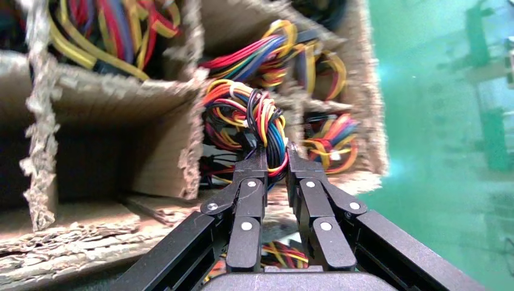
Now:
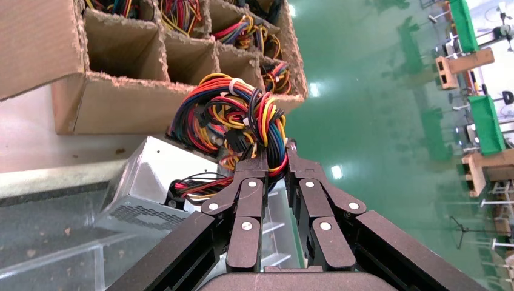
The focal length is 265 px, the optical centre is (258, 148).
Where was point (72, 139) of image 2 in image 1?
out of view
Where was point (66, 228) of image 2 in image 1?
out of view
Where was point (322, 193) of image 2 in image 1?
on the gripper
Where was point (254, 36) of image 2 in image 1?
[296, 61]
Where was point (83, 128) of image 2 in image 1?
out of view
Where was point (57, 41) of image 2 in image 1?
out of view
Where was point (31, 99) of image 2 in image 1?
out of view
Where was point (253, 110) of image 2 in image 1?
moved
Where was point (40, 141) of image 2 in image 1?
out of view
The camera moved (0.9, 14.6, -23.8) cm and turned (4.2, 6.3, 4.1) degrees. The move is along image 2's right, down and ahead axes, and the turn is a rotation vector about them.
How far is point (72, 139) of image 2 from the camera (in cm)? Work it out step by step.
Same point in image 1: out of view, so can't triangulate
Depth by eye ≈ 47.4 cm
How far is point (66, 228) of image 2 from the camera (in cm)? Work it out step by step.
Same point in image 1: out of view, so can't triangulate
Depth by eye ≈ 37.6 cm
